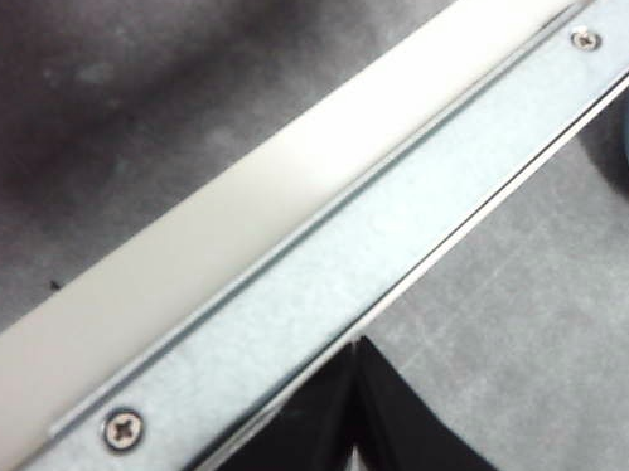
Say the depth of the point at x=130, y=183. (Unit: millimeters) 202 millimeters
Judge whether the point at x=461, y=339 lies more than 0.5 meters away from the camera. nope
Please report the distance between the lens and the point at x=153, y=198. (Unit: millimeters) 205 millimeters
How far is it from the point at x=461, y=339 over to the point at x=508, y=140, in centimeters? 15.7 centimeters
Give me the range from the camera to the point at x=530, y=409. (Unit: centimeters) 26.0 centimeters
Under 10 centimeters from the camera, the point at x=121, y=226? nope
